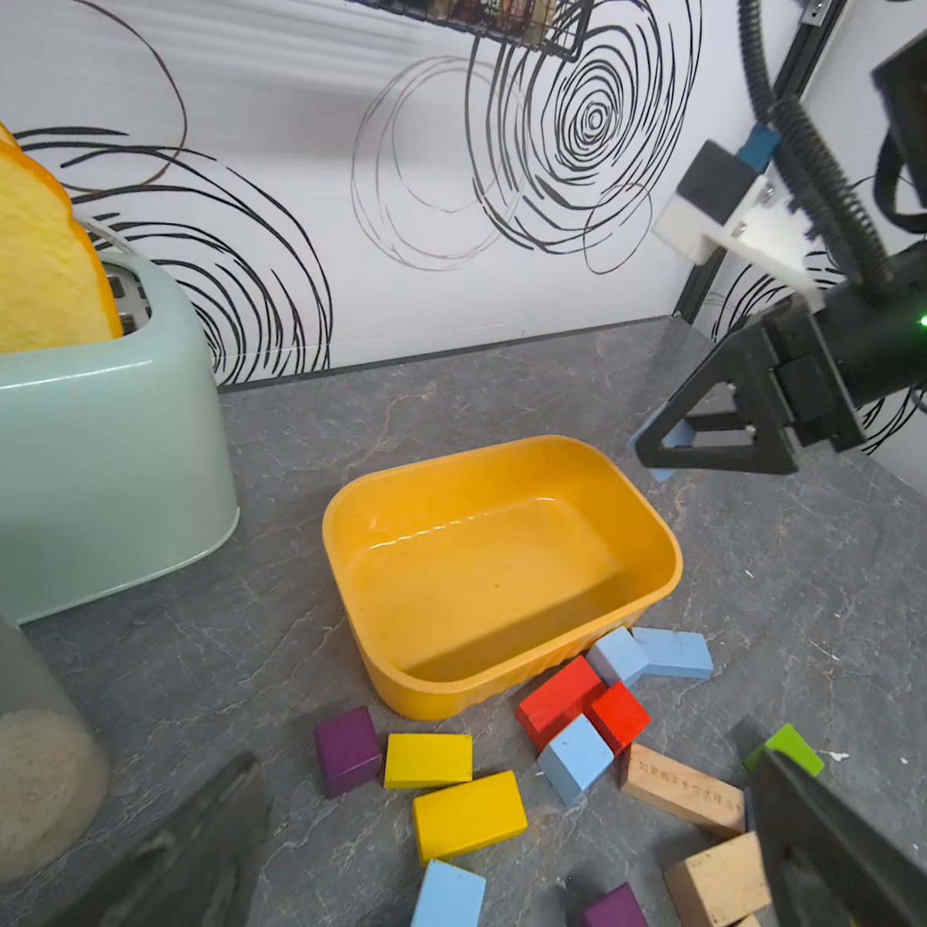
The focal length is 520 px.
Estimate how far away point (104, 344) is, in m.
0.255
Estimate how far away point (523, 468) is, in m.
0.454
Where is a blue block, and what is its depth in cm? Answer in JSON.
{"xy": [576, 755], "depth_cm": 30.4}
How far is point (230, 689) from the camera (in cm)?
31.5
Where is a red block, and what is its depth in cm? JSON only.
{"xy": [561, 700], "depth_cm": 34.2}
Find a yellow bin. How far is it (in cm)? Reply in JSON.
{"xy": [499, 551], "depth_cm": 43.1}
